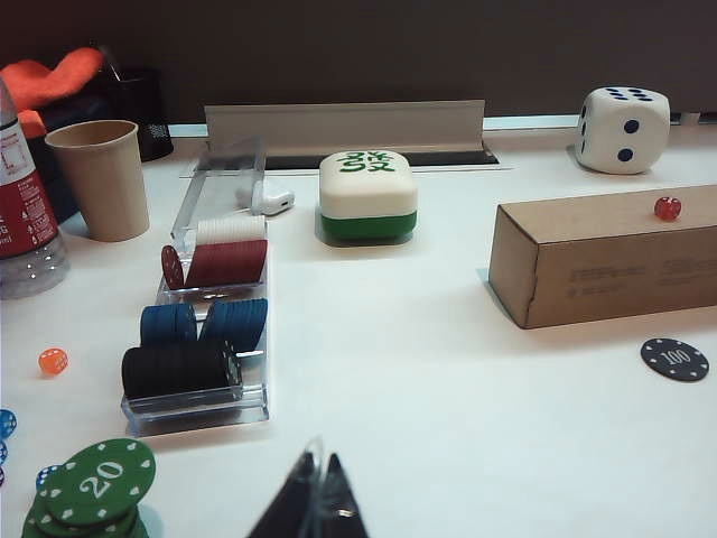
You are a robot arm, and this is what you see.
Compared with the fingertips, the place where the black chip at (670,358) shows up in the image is higher.
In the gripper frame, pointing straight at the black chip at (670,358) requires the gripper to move down.
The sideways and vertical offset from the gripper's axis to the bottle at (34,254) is 10 in left and 4 in down.
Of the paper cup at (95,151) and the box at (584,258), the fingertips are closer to the box.
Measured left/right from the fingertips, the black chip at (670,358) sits 8 in right.
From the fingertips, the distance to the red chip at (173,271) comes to 12 in.
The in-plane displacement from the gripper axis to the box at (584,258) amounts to 6 in right and 3 in down.
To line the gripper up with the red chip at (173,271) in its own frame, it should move 5 in left and 4 in down.
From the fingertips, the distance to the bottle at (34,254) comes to 15 in.
